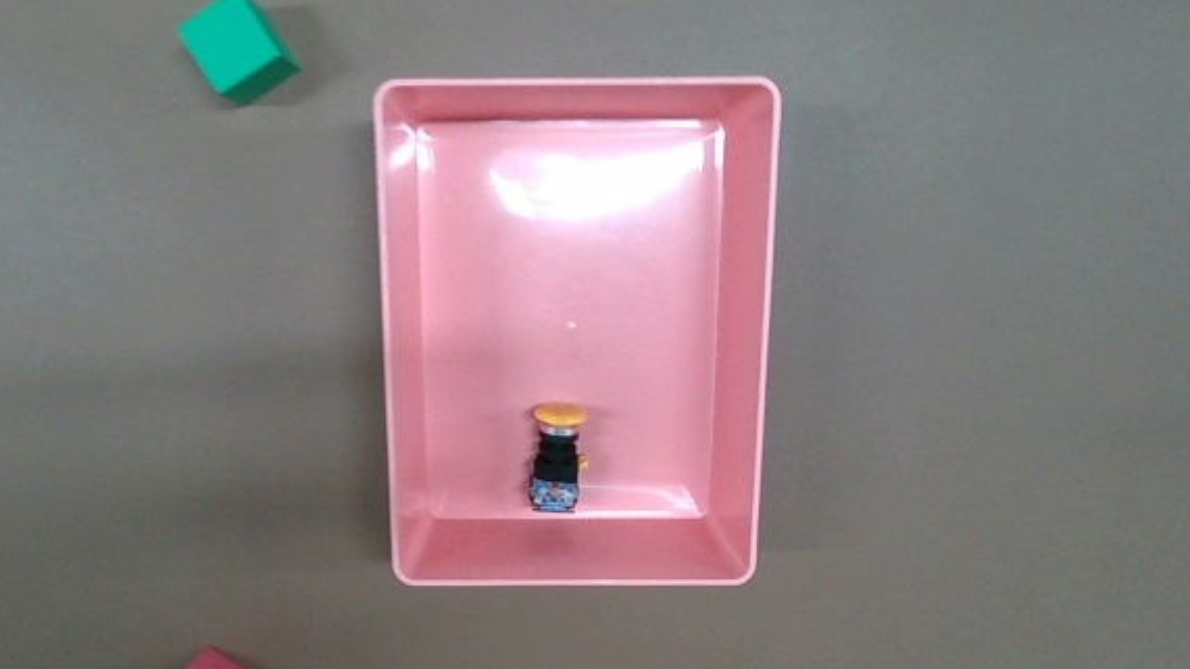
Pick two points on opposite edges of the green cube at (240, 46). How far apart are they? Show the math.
Real size ≈ 5.4 cm
Edges: (202, 72), (271, 26)
Apparent size = √((271 - 202)² + (72 - 26)²) = 83 px
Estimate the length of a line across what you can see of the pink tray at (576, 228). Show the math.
Real size ≈ 24.2 cm
Edges: (384, 334), (765, 330)
Apparent size = √((765 - 384)² + (334 - 330)²) = 381 px
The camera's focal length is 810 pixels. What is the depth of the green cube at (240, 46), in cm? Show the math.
Distance from the camera = focal length × real size / apparent size = 810 × 5.4 / 83 = 52.7 cm
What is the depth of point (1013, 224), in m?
0.58
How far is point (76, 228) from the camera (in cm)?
59.1
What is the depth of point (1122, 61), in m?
0.56
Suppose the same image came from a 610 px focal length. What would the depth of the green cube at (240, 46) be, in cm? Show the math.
Distance from the camera = focal length × real size / apparent size = 610 × 5.4 / 83 = 39.7 cm
